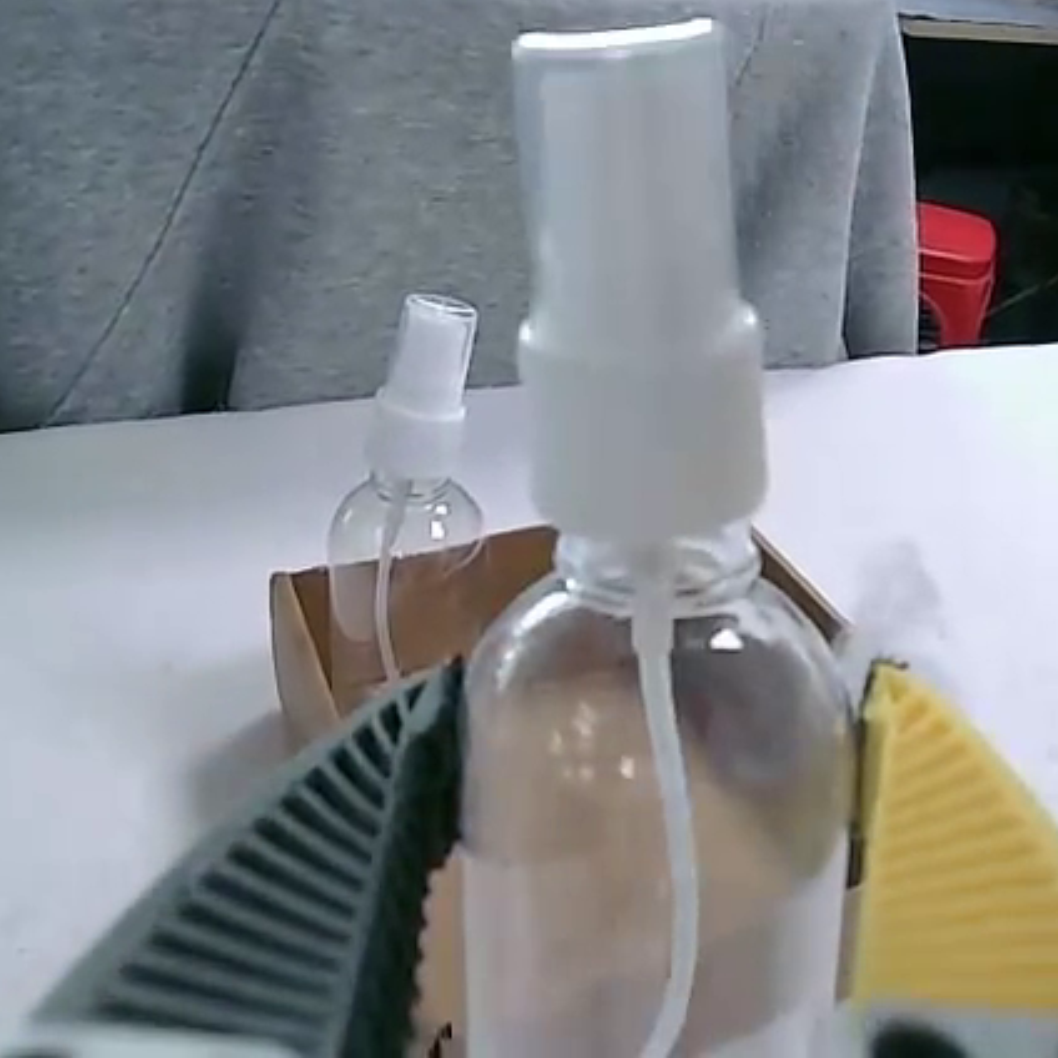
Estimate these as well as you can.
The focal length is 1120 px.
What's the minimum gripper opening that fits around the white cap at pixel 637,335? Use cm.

That'd be about 1.8 cm.

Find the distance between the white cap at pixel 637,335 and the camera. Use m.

The camera is 0.095 m from the white cap at pixel 637,335.

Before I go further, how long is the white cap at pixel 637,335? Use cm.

It comes to about 4.3 cm.

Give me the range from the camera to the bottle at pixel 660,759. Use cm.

10.9 cm, roughly.

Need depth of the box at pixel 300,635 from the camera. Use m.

0.362 m.

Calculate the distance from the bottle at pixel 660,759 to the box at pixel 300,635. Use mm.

About 274 mm apart.

